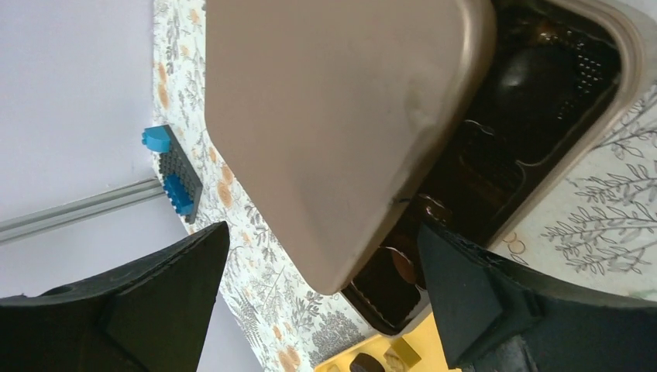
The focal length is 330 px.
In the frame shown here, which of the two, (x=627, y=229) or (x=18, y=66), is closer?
(x=627, y=229)

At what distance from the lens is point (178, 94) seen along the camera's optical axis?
473 millimetres

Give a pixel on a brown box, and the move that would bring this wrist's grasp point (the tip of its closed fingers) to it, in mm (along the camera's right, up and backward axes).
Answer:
[612,86], offset (78, 47, 60)

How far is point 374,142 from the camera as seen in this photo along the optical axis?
140mm

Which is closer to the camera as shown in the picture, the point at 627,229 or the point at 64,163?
the point at 627,229

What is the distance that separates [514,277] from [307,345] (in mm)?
381

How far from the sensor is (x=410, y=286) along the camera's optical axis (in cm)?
18.2

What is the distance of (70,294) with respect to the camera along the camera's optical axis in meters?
0.069

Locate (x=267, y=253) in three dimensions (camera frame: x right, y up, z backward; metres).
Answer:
(-0.078, -0.080, -0.415)

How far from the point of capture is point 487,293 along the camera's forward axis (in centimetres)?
8.7

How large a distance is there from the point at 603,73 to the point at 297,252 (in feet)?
0.573

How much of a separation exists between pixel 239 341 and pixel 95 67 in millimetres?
510

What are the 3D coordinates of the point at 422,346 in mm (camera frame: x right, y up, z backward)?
(72, -121, -257)

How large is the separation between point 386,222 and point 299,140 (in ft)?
0.214

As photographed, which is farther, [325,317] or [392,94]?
[325,317]

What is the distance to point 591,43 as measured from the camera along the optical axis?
91 mm

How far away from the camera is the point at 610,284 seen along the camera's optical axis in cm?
15.3

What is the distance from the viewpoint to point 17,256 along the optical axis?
56.8 centimetres

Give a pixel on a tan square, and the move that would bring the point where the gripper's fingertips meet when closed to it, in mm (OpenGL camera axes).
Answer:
[405,353], offset (62, -112, -115)
